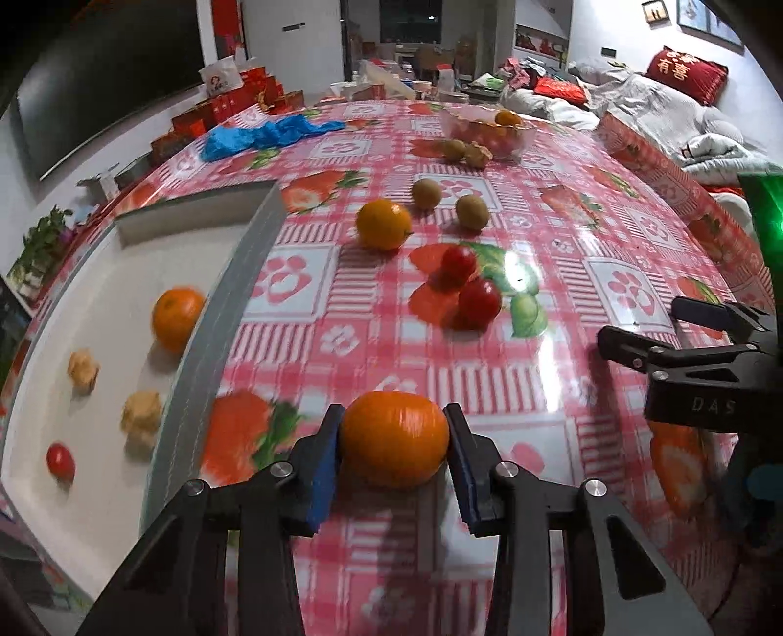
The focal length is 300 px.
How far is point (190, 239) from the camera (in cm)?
21.1
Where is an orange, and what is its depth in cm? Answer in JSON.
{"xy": [392, 436], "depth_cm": 9.0}
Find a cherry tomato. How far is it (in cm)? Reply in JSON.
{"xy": [479, 301], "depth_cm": 14.6}
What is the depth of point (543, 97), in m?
1.447
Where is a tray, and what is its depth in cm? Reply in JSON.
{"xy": [180, 241], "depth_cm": 21.0}
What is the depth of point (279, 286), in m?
0.179
